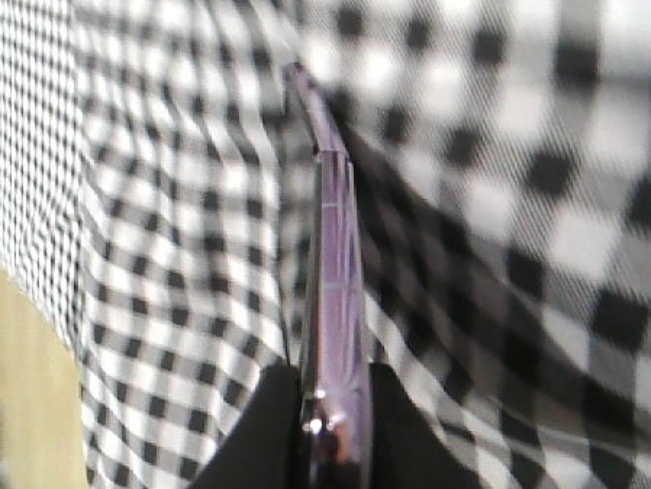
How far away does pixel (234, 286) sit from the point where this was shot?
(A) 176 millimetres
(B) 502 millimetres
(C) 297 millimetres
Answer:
C
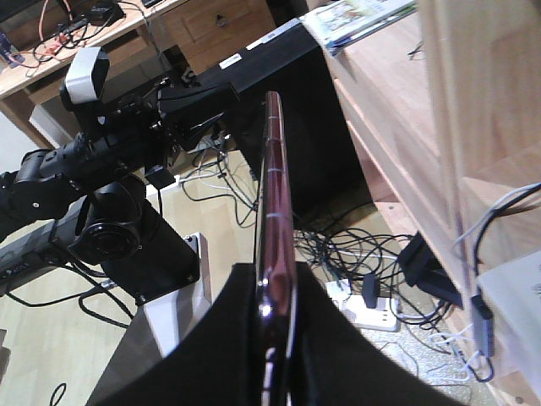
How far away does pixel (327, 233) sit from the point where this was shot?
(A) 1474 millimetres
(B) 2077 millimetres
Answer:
A
